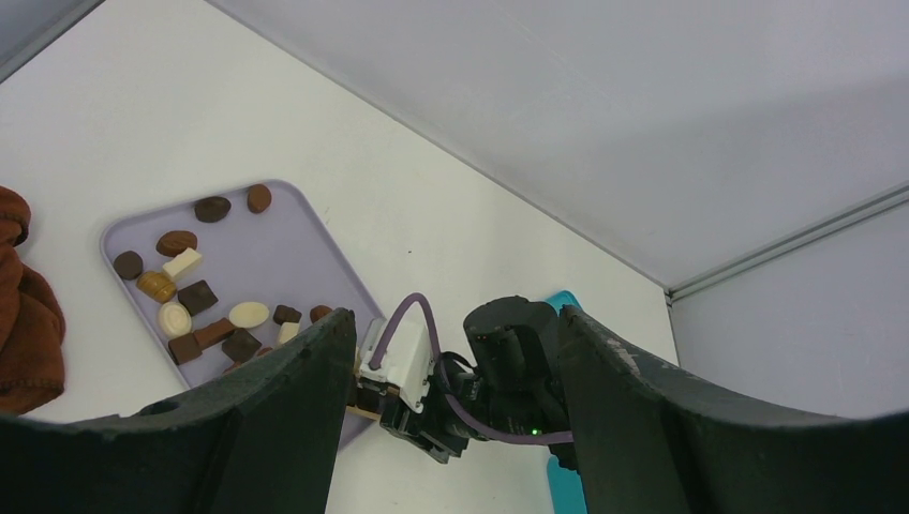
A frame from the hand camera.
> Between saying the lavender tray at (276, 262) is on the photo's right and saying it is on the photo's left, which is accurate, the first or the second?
the second
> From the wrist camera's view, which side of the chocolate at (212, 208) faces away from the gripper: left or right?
left
